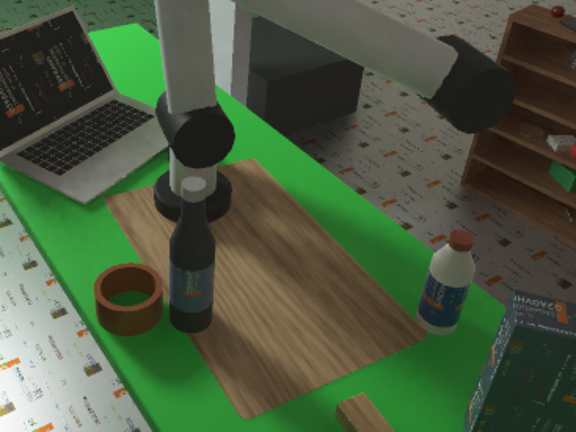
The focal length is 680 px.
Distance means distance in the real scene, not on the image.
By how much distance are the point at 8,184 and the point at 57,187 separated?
92mm

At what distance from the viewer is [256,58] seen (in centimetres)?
289.5

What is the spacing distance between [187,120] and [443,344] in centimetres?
48.1

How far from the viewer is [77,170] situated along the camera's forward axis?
3.890ft

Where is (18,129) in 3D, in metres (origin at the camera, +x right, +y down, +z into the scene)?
(-0.503, -0.160, 1.226)

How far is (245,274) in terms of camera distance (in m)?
1.041

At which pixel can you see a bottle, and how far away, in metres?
(446, 285), 0.931 metres

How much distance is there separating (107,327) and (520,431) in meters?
0.522

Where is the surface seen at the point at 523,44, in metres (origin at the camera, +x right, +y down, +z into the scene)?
(0.855, -0.628, 2.534)

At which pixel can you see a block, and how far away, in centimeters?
(369, 429), 82.5 centimeters

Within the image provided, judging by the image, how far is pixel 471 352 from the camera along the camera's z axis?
969mm

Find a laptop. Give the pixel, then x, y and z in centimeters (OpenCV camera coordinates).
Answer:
(54, 109), at (-45.8, -20.8, 129.1)

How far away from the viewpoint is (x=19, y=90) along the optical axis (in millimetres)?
1238

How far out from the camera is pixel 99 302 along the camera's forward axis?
2.955 ft

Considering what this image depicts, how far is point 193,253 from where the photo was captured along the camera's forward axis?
2.794ft

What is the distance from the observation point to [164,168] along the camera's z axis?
4.054 feet

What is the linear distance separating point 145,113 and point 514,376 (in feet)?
2.900
